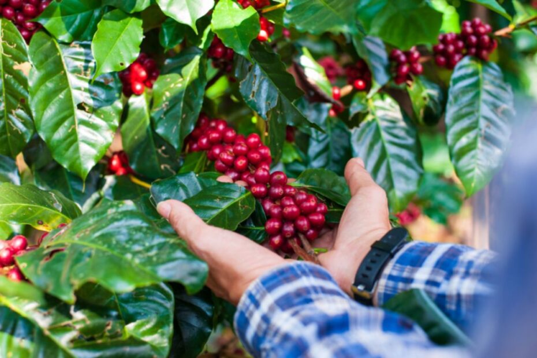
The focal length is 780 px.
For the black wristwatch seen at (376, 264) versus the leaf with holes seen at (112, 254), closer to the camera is the leaf with holes.
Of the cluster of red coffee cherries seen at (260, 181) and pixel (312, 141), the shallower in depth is the cluster of red coffee cherries seen at (260, 181).
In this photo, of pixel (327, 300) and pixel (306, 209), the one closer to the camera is pixel (327, 300).
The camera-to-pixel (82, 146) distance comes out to 706 mm.
